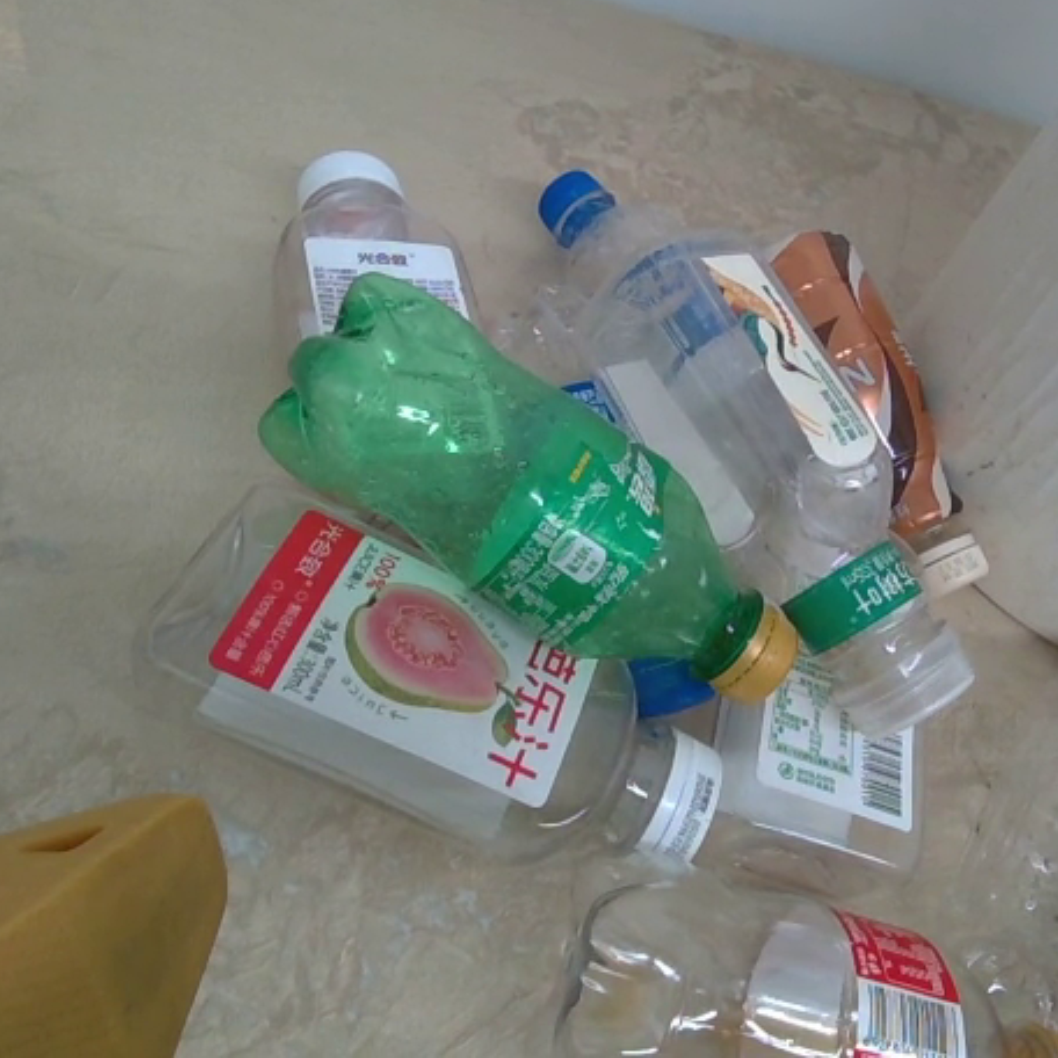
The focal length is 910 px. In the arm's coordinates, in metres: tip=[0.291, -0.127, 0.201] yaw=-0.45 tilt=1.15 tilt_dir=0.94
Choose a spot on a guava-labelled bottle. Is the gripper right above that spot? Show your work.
Guava-labelled bottle: pixel (386, 664)
Spot straight below the gripper: (386, 1037)
Offset right in the image ≈ -0.022 m
Offset up in the image ≈ 0.078 m
Image right, in the arm's axes = (cos(yaw), sin(yaw)) = (cos(-0.45), sin(-0.45)) = (0.900, -0.435)
Image up, in the arm's axes = (-sin(yaw), cos(yaw)) = (0.435, 0.900)
Move = offset right * image right + offset up * image up = -0.022 * (0.900, -0.435) + 0.078 * (0.435, 0.900) = (0.014, 0.080) m
New position = tip + move = (0.291, -0.127) + (0.014, 0.080) = (0.305, -0.047) m
Distance to move = sqrt(0.014^2 + 0.080^2) = 0.081 m
Lined up (within 0.02 m)? 0.081 >= 0.02, so no
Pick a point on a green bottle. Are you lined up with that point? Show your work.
Green bottle: pixel (502, 488)
Spot straight below the gripper: (386, 1037)
Offset right in the image ≈ -0.005 m (as if seen from straight overhead; perspective puts the point's pixel right of the landing spot)
Offset up in the image ≈ 0.110 m
Image right, in the arm's axes = (cos(yaw), sin(yaw)) = (cos(-0.45), sin(-0.45)) = (0.900, -0.435)
Image up, in the arm's axes = (-sin(yaw), cos(yaw)) = (0.435, 0.900)
Move = offset right * image right + offset up * image up = -0.005 * (0.900, -0.435) + 0.110 * (0.435, 0.900) = (0.043, 0.101) m
New position = tip + move = (0.291, -0.127) + (0.043, 0.101) = (0.334, -0.026) m
Distance to move = sqrt(0.043^2 + 0.101^2) = 0.110 m
Lined up (within 0.02 m)? 0.110 >= 0.02, so no
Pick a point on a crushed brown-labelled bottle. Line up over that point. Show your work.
Crushed brown-labelled bottle: pixel (887, 367)
Spot straight below the gripper: (386, 1037)
Offset right in the image ≈ 0.148 m
Offset up in the image ≈ 0.239 m
Image right, in the arm's axes = (cos(yaw), sin(yaw)) = (cos(-0.45), sin(-0.45)) = (0.900, -0.435)
Image up, in the arm's axes = (-sin(yaw), cos(yaw)) = (0.435, 0.900)
Move = offset right * image right + offset up * image up = 0.148 * (0.900, -0.435) + 0.239 * (0.435, 0.900) = (0.237, 0.151) m
New position = tip + move = (0.291, -0.127) + (0.237, 0.151) = (0.528, 0.024) m
Distance to move = sqrt(0.237^2 + 0.151^2) = 0.281 m
Lined up already (within 0.02 m)? 0.281 >= 0.02, so no
